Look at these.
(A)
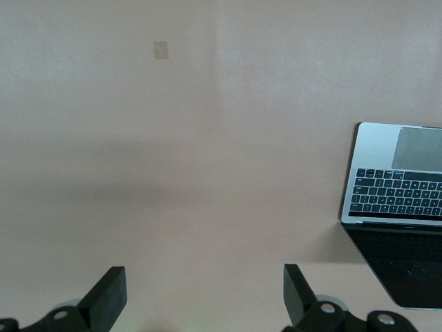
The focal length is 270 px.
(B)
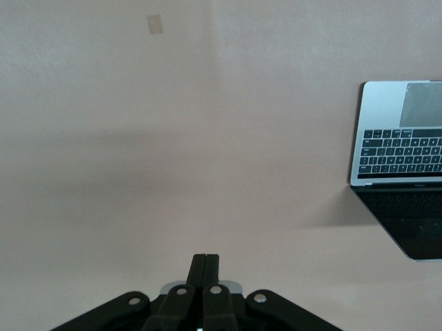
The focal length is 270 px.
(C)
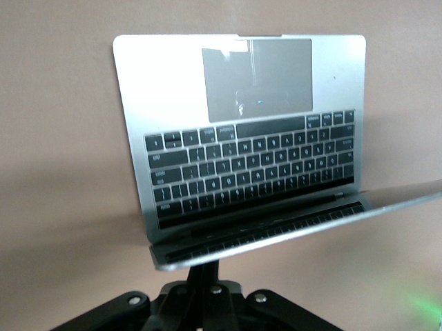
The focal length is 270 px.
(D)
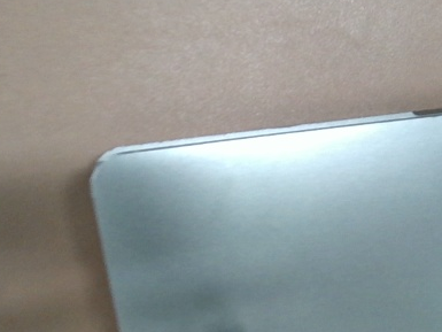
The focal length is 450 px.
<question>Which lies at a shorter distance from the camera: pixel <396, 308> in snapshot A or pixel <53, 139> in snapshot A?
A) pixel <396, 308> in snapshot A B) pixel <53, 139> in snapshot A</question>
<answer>B</answer>
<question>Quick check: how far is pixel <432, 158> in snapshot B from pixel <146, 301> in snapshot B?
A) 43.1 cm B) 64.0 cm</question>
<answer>B</answer>
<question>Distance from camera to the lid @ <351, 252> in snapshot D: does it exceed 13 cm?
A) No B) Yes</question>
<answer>B</answer>
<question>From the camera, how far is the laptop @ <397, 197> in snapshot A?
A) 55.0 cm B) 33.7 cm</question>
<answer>A</answer>
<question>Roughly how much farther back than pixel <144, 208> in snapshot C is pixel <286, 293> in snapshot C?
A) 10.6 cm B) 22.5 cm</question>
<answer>A</answer>
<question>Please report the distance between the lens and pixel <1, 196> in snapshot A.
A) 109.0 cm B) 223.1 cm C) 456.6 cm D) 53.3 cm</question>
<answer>D</answer>
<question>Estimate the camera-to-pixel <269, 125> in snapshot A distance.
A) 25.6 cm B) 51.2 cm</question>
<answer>B</answer>
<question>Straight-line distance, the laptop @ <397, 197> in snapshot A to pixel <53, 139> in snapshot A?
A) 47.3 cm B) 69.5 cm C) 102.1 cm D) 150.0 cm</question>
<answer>B</answer>
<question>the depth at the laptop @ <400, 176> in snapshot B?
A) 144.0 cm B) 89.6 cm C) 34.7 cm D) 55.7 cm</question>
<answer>D</answer>
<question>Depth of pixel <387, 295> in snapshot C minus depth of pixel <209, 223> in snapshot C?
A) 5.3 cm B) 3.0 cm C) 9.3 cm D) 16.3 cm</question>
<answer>D</answer>
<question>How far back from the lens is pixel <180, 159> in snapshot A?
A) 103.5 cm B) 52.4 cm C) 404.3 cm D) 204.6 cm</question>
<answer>B</answer>
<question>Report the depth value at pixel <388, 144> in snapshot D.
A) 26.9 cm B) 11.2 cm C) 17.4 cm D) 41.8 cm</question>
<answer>C</answer>
